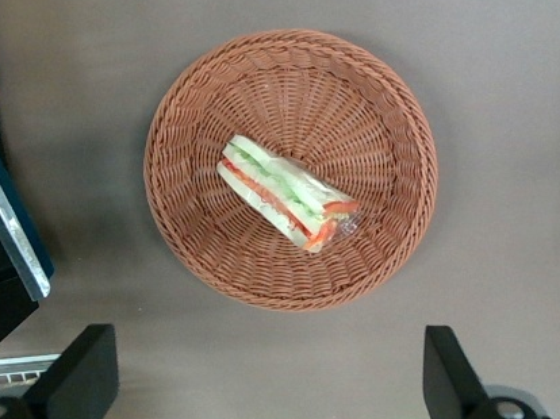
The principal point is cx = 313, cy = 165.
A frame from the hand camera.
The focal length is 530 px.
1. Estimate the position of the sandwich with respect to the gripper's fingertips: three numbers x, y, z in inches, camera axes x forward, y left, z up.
[12.6, 0.6, 1.1]
